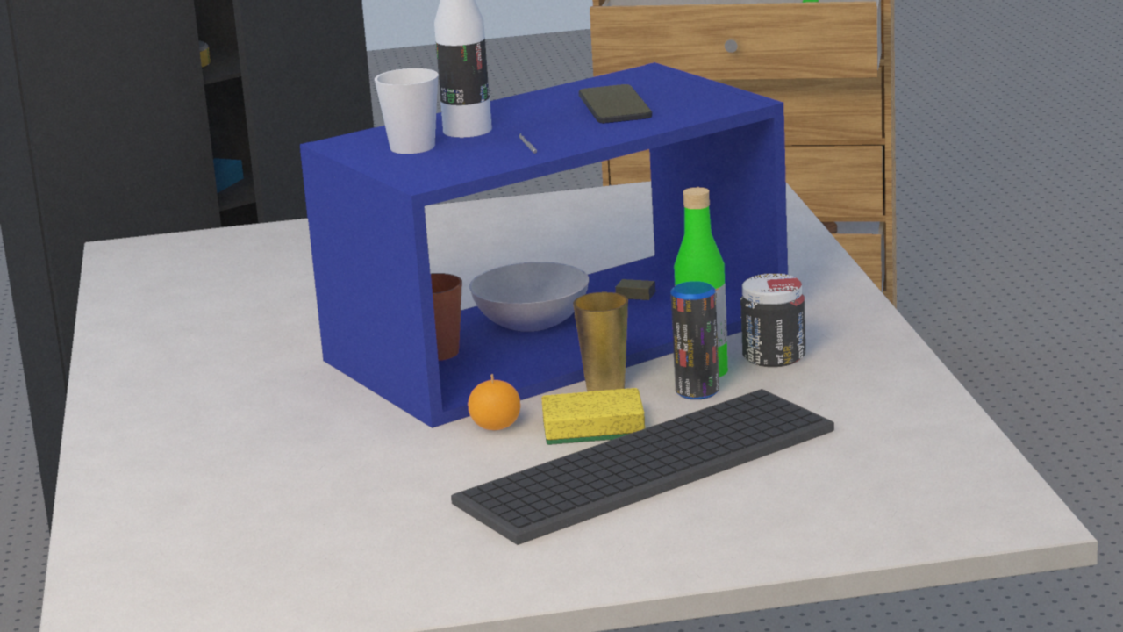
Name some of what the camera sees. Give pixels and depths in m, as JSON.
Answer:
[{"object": "can", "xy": [695, 340], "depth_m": 2.641}, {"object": "cup", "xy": [409, 108], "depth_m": 2.668}]

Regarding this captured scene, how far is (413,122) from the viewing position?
2677 millimetres

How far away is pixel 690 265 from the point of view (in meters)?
2.680

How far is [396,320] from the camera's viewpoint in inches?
104.43

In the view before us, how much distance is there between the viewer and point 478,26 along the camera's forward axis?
106.69 inches

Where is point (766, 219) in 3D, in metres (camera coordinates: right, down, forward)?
(0.261, -0.124, 2.867)

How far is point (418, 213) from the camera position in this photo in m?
2.550

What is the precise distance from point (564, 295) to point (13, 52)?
1007mm

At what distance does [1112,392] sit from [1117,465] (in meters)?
0.330

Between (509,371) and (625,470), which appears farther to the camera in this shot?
(509,371)

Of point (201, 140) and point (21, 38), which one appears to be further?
point (201, 140)

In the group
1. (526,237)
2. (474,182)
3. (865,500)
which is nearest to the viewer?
(865,500)

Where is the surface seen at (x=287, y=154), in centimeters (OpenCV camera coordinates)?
(-43.7, -25.6, 357.7)

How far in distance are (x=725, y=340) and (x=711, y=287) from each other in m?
0.107

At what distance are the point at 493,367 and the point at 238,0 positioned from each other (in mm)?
952

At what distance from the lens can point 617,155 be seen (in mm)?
2683

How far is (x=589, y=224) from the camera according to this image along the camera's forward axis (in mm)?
3303

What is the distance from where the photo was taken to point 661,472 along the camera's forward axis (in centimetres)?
245.0
